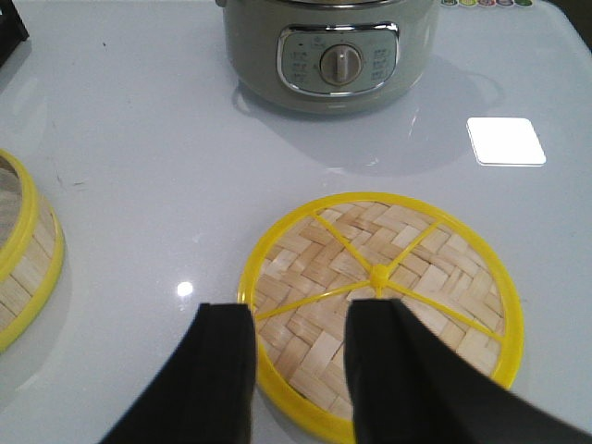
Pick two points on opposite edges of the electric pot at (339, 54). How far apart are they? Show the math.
True size ≈ 22.2 cm
Opposite edges: (228, 56), (428, 56)
Size in the image = 428 − 228 = 200 px
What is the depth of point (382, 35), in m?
0.43
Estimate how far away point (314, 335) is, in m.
0.33
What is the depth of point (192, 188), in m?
0.46
